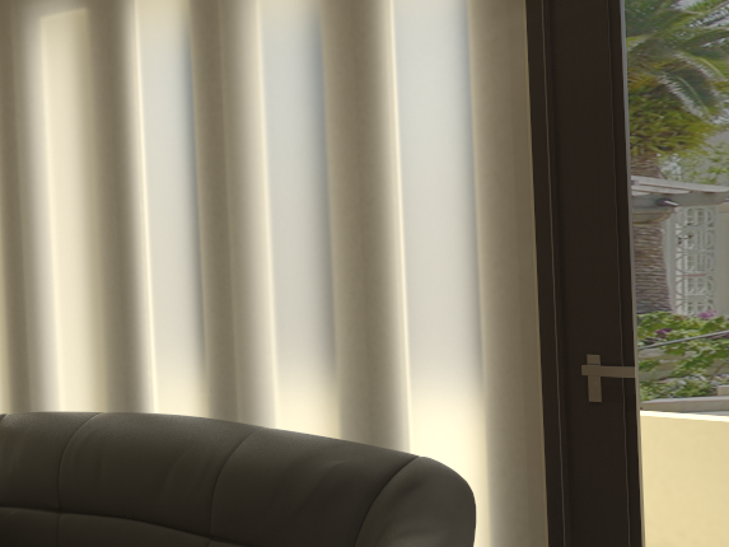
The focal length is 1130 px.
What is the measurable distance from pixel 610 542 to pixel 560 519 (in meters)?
0.15

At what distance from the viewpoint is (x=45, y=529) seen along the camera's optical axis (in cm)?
377

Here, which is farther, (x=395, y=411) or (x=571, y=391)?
(x=395, y=411)

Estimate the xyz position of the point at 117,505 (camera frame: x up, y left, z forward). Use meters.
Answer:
(-0.74, 0.78, 3.60)

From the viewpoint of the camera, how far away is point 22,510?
3860 mm

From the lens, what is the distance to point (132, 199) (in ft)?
13.4

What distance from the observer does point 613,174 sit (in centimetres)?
306

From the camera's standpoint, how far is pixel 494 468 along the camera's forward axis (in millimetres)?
3286

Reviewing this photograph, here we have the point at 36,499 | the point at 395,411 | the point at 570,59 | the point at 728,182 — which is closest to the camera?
the point at 728,182

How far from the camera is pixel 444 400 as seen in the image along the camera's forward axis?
3.37 meters

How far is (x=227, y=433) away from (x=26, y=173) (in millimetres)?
1557

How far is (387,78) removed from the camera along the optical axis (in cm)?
341

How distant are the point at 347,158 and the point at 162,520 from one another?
4.13 feet

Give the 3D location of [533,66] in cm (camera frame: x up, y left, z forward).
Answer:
(58, -47, 315)

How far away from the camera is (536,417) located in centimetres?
320

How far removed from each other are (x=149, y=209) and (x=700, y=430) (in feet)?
6.73

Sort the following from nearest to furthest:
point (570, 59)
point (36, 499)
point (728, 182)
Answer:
1. point (728, 182)
2. point (570, 59)
3. point (36, 499)

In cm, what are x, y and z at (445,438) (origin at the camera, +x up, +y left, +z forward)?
(-49, -24, 337)

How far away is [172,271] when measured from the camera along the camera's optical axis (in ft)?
13.1

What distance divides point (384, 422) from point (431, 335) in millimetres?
332

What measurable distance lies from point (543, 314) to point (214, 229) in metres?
1.25

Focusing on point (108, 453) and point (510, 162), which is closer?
point (510, 162)

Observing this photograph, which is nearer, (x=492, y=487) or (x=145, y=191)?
(x=492, y=487)
